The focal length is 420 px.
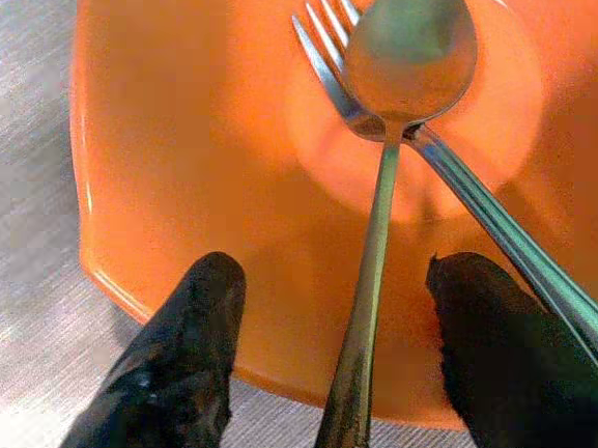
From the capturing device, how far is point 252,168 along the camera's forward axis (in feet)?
0.44

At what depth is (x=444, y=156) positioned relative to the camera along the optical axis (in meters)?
0.12

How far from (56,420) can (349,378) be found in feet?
0.39

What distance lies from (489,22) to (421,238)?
7.6 centimetres

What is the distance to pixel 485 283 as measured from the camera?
0.08 m

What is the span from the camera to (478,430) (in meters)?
0.07

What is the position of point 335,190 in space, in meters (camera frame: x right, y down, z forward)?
(0.012, -0.011, 0.136)

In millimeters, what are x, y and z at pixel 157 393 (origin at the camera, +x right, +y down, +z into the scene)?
(-21, 25, 60)

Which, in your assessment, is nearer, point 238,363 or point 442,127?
point 238,363

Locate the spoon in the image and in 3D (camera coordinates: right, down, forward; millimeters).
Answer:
(376, 295), at (17, 15, 90)

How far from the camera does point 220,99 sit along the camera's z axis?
135mm

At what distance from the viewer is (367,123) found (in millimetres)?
134

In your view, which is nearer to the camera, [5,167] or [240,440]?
[240,440]

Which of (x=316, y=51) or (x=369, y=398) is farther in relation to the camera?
(x=316, y=51)

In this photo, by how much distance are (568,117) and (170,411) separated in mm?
138

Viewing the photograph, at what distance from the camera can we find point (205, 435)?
6.8 cm

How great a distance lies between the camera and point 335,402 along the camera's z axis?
73 mm

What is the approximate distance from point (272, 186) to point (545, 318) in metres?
0.09
